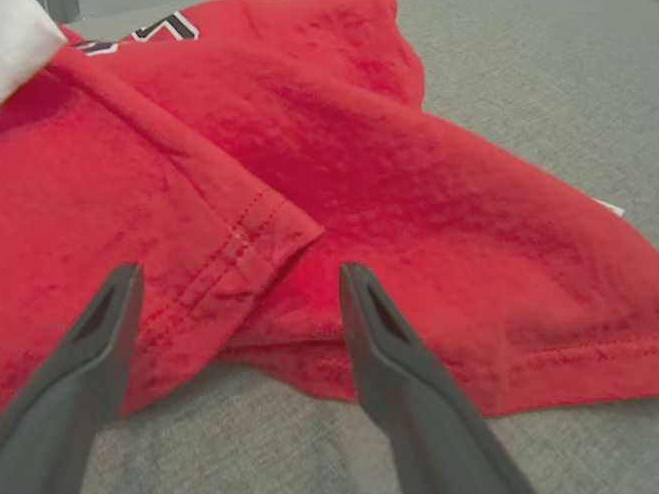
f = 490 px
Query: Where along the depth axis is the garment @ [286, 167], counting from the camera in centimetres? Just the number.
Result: 14.3
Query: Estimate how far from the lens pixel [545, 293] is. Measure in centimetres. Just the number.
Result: 16.1
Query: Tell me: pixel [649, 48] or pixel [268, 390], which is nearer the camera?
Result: pixel [268, 390]
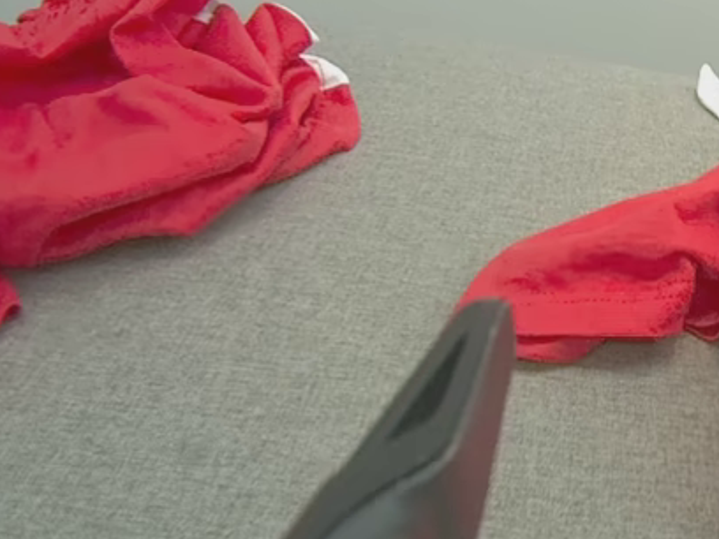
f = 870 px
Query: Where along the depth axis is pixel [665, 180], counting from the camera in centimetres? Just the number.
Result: 34.3
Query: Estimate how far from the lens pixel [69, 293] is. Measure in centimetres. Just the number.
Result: 29.8
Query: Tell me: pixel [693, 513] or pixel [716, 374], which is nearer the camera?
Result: pixel [693, 513]
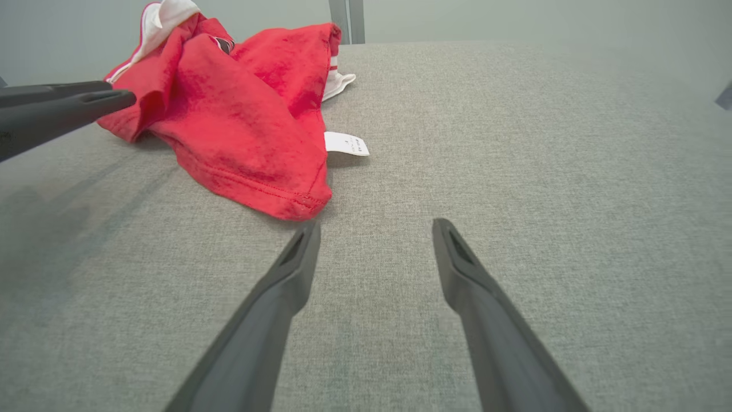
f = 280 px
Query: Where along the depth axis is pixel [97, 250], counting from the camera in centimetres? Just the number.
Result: 18.1
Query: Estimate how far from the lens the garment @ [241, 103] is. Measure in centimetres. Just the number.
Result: 19.9
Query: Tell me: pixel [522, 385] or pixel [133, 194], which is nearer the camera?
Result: pixel [522, 385]
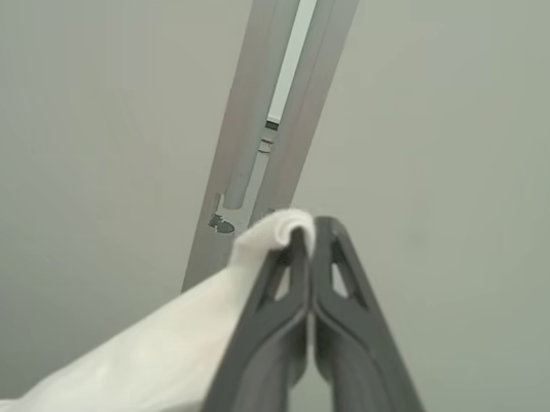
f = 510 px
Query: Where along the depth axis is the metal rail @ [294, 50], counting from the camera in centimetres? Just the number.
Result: 44.9
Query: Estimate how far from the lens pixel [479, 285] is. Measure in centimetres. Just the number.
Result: 49.0
